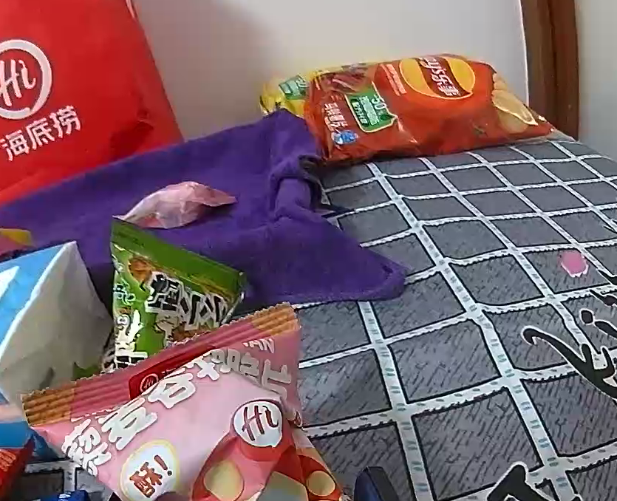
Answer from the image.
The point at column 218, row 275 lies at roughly 19.4 cm from the camera.
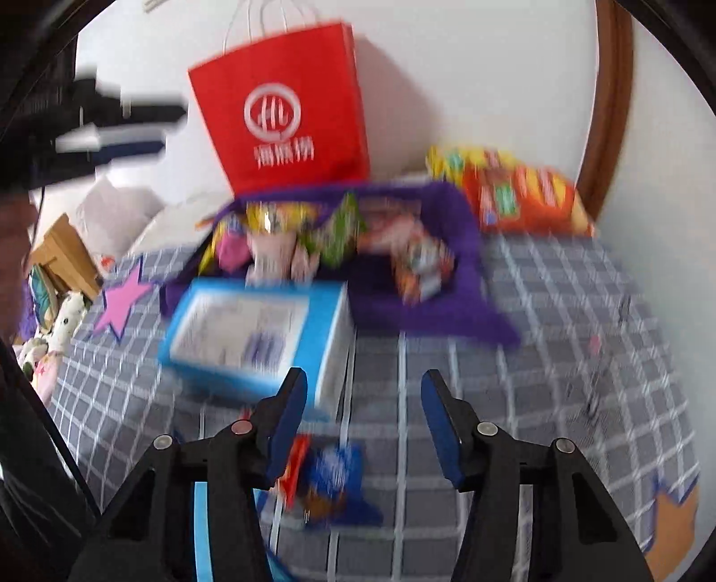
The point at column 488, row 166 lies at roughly 30.3 cm from the camera.
